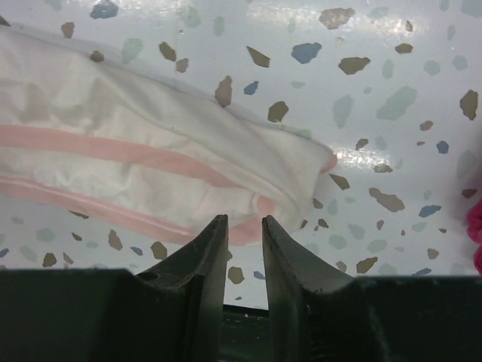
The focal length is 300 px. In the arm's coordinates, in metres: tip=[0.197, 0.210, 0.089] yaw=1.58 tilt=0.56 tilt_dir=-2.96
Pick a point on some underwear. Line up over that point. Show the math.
Underwear: pixel (150, 158)
Where the gripper would land: (255, 181)
Gap right in the picture ≈ -0.076 m
Gap up in the picture ≈ 0.015 m
Picture right, in the arm's axes = (cos(yaw), sin(yaw)) = (cos(1.58), sin(1.58)) = (-0.009, 1.000)
Picture up, in the arm's axes = (-sin(yaw), cos(yaw)) = (-1.000, -0.009)
Move = gap right × picture right + gap up × picture up = -0.076 × (-0.009, 1.000) + 0.015 × (-1.000, -0.009) = (-0.014, -0.076) m
Target = tip + move = (0.197, 0.210) + (-0.014, -0.076) = (0.183, 0.134) m
Length of the move = √((-0.014)² + (-0.076)²) = 0.077 m
Lined up before moving (within 0.02 m)? 0.077 ≥ 0.02, so no
